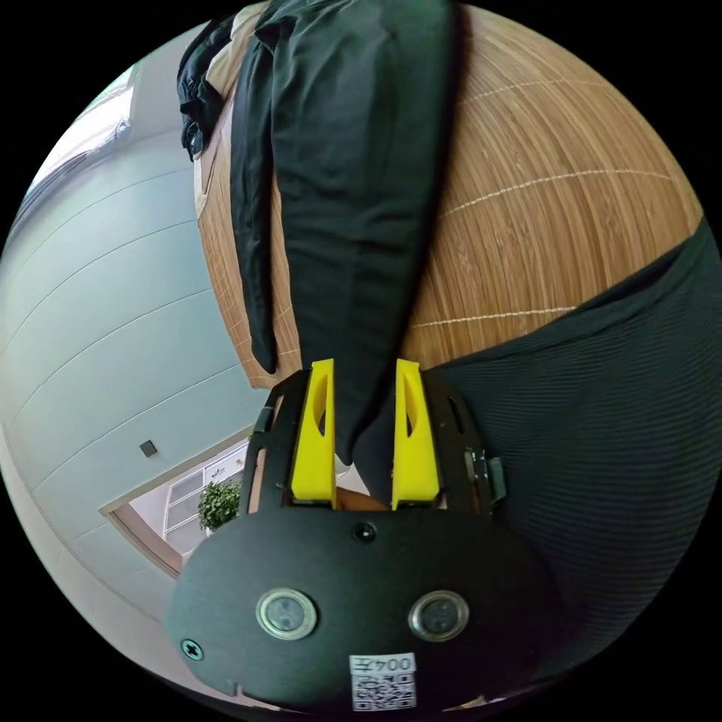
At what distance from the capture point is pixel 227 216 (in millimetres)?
476

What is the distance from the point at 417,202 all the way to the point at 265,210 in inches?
12.19

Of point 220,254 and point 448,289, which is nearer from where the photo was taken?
point 448,289

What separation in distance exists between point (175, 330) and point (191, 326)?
12.8cm

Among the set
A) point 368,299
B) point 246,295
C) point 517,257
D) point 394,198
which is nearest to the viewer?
point 517,257

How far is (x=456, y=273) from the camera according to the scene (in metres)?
0.153

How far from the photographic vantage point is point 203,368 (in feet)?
4.243

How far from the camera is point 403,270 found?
0.177 meters

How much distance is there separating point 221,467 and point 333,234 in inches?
156.15

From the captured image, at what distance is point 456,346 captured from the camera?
0.600ft

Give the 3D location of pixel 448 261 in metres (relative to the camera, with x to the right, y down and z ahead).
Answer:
(0.067, -0.085, 0.152)

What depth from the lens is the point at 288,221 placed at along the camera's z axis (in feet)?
0.771

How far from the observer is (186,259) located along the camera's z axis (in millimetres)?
1174

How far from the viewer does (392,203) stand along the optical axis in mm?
145

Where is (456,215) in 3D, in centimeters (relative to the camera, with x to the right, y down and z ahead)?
(6.8, -11.3, 12.7)

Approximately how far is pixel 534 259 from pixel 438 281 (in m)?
0.080

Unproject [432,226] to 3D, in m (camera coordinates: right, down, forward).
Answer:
(0.054, -0.113, 0.146)

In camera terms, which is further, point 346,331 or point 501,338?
point 346,331

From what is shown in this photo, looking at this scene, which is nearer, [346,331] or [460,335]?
[460,335]

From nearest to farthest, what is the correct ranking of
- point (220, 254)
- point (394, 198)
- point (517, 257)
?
point (517, 257) → point (394, 198) → point (220, 254)

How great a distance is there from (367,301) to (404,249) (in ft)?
0.227

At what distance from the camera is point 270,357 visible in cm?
52.8

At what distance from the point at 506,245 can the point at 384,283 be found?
0.113 metres
